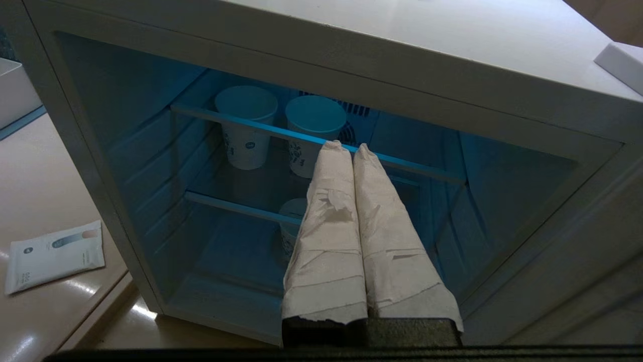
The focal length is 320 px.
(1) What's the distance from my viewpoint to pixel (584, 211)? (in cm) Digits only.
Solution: 17.1
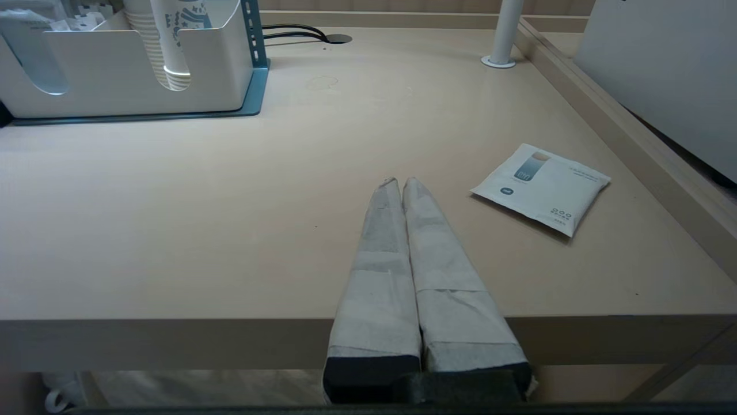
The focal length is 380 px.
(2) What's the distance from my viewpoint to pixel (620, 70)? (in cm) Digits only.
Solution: 50.7
